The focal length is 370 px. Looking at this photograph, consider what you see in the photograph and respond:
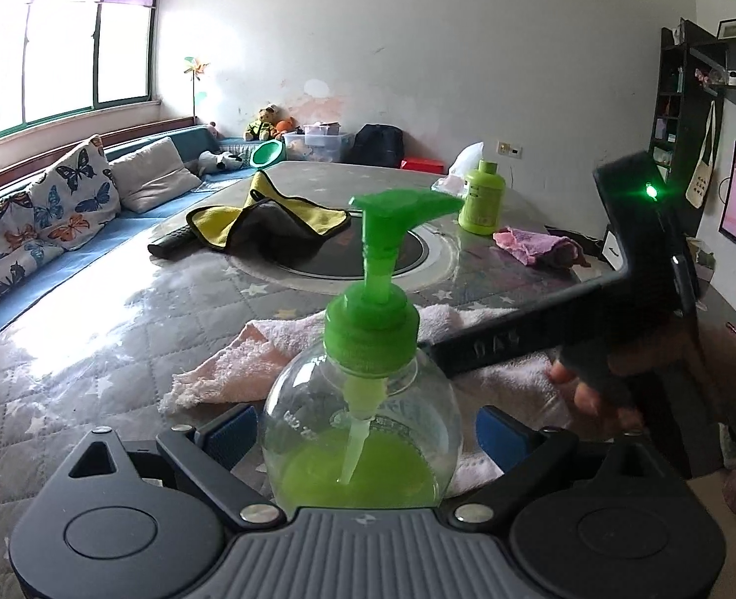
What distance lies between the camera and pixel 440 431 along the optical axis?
5.08 inches

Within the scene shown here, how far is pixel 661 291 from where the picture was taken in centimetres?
13.0

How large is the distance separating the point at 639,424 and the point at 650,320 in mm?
61

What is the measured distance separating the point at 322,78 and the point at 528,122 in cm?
154.4

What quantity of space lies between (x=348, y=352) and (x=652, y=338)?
0.157 meters

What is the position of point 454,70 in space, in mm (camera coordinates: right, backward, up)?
(608, -2199, 1627)

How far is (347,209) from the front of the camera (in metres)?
0.677

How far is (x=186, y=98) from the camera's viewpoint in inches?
103.75

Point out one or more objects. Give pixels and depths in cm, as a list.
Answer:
- pump bottle [362, 416]: 12.1 cm
- green collar [371, 328]: 11.6 cm

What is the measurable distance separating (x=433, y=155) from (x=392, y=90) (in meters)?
0.572

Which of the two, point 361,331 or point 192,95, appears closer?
point 361,331

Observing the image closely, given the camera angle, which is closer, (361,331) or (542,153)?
(361,331)

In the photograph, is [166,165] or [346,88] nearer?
[166,165]

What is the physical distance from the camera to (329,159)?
8.049 ft

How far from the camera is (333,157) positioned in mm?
2445

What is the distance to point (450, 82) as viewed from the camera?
7.381 ft

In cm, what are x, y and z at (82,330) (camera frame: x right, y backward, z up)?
(-30.6, -30.6, -2.8)

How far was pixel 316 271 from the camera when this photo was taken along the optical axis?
45.1 centimetres
